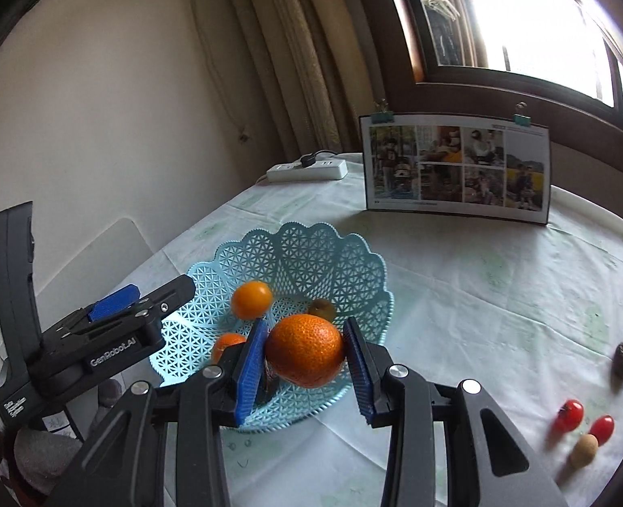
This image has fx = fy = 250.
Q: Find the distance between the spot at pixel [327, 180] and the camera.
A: 50.0 centimetres
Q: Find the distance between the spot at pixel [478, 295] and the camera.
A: 20.4 centimetres
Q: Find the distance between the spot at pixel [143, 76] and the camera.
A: 48.0 centimetres
